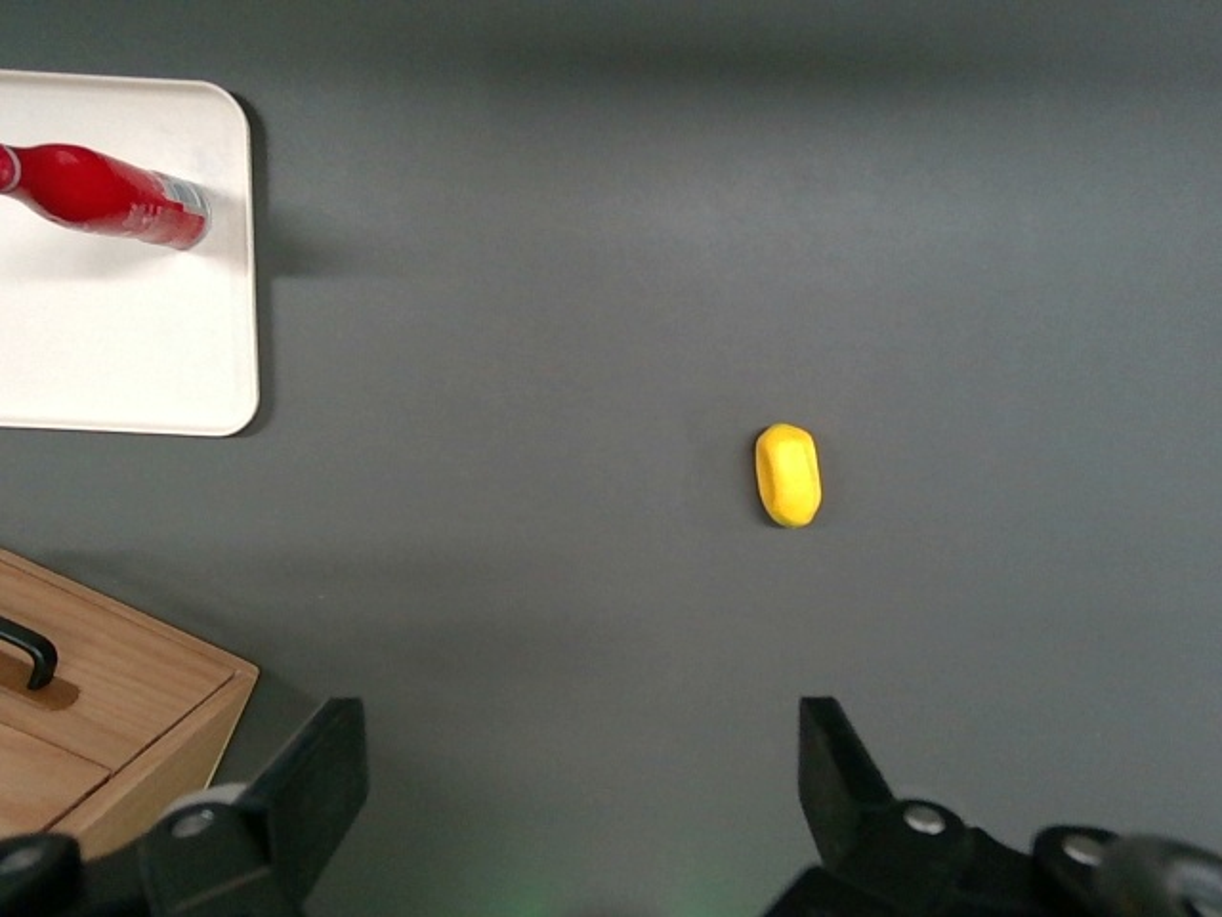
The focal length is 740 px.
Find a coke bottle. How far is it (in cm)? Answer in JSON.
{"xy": [83, 190], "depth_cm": 45.1}
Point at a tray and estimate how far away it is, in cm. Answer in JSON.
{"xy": [125, 335], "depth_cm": 57.9}
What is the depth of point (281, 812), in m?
0.107
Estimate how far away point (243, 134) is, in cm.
55.4
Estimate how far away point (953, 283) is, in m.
0.578
